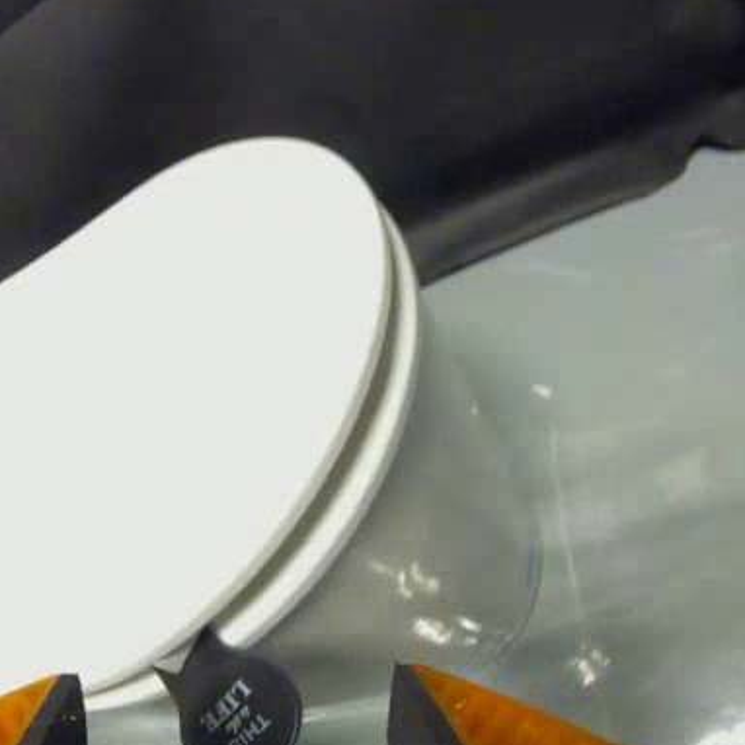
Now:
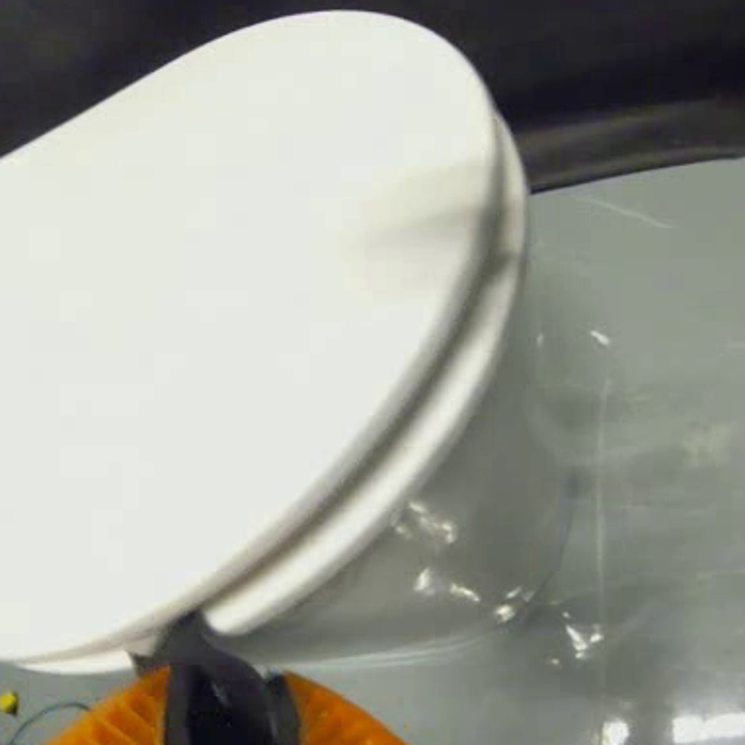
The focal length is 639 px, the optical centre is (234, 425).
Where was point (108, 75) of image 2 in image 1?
[68, 203]
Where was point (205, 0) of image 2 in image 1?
[150, 124]
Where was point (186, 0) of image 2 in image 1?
[130, 128]
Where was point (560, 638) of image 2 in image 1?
[551, 666]
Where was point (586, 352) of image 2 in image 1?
[529, 406]
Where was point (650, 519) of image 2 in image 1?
[619, 542]
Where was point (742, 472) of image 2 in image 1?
[695, 484]
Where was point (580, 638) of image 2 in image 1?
[577, 660]
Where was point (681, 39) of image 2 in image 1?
[578, 97]
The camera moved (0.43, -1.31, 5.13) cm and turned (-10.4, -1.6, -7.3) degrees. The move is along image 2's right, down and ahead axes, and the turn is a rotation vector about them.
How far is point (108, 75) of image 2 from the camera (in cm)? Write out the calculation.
Same point in image 1: (68, 203)
Lens distortion: too large to triangulate
Depth by eye: about 53.9 cm
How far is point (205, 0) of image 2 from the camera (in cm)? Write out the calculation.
Same point in image 1: (150, 124)
Lens distortion: too large to triangulate
Depth by eye: about 44.9 cm
